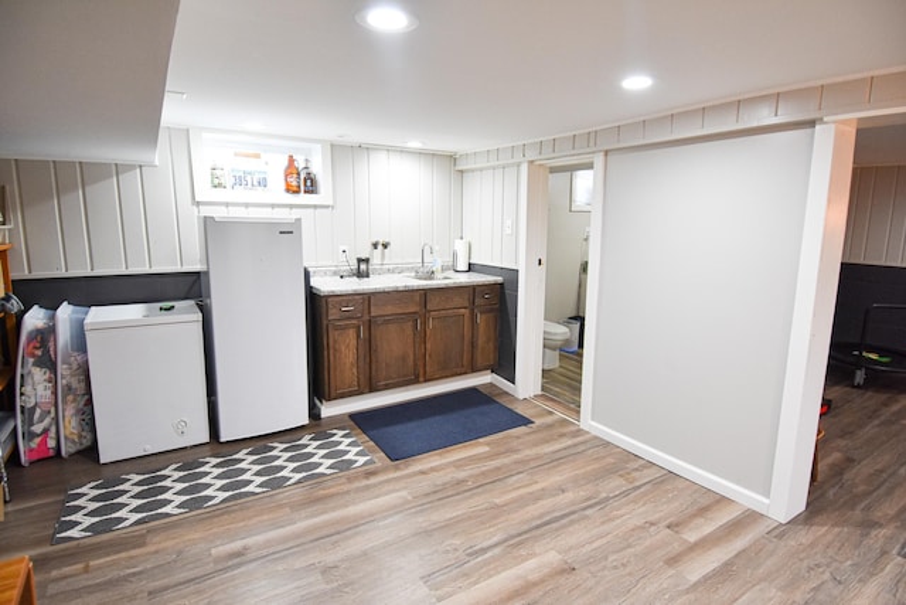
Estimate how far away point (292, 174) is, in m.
3.724
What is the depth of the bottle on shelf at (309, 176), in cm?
381.2
